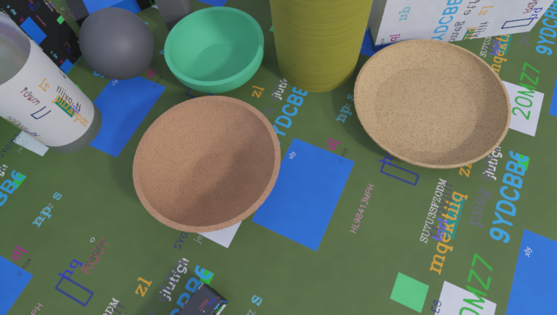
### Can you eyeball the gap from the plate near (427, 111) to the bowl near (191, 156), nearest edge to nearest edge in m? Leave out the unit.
0.08

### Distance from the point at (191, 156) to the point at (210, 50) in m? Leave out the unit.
0.12

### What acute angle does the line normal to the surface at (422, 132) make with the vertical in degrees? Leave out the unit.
0

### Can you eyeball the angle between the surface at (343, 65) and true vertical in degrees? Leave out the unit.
2

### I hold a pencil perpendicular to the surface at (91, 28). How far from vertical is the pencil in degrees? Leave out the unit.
22

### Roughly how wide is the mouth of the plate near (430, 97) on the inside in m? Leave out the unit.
0.13

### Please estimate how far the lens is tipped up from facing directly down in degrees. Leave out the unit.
24

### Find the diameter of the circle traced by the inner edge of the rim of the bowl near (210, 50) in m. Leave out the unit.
0.09

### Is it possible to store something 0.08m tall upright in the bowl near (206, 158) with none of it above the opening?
no

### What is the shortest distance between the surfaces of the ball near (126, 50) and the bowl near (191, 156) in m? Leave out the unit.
0.07

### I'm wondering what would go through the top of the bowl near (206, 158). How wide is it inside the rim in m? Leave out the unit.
0.11

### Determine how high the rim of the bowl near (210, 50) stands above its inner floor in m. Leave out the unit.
0.03

